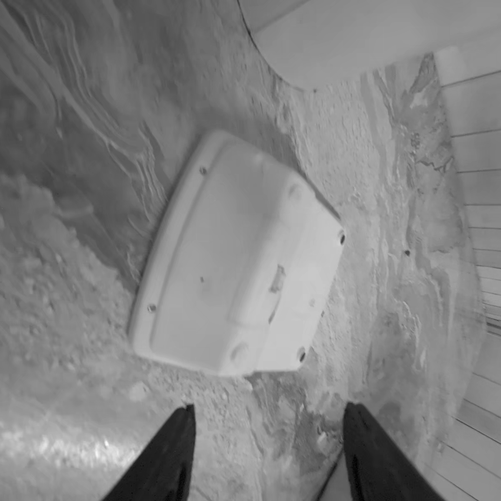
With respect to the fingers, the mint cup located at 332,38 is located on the right.
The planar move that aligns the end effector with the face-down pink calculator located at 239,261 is 1.5 cm left and 1.9 cm up.
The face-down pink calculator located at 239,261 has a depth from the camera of 14.7 cm.
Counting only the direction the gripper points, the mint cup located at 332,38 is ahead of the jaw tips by 10.1 cm.
